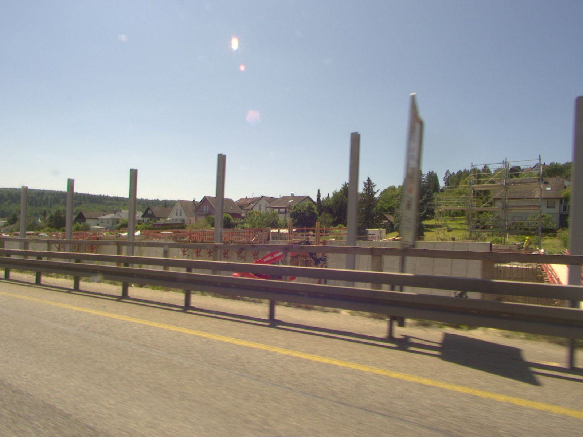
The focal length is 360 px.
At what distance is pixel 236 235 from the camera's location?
35824 millimetres

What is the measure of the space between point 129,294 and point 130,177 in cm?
845

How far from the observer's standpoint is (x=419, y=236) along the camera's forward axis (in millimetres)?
5883

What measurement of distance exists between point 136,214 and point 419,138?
12.9 meters

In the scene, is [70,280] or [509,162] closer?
[70,280]

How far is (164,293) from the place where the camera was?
27.7 feet

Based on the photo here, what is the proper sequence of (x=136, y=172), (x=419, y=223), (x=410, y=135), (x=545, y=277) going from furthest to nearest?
(x=545, y=277)
(x=136, y=172)
(x=419, y=223)
(x=410, y=135)

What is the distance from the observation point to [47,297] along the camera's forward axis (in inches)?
304

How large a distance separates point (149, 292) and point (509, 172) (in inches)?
1443

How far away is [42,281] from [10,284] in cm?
85

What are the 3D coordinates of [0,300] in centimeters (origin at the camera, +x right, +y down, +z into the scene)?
(-613, 167, 725)

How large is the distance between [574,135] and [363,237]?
80.9 ft

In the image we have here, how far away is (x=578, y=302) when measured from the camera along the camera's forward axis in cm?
401

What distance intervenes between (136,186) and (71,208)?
5.15 meters

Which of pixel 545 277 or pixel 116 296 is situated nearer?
pixel 116 296

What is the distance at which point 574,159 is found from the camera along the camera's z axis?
782 centimetres

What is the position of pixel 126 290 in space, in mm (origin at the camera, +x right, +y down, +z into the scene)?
(-3761, 1578, 7958)

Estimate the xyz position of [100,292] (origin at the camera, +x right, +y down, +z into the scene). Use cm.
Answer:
(-465, 172, 847)

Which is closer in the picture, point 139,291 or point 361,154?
point 139,291

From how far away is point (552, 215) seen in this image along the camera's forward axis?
68014 mm

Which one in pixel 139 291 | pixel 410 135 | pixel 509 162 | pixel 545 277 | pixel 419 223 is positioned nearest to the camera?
pixel 410 135

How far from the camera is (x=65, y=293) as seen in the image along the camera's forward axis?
8.24 m

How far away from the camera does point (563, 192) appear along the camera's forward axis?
67.7 meters
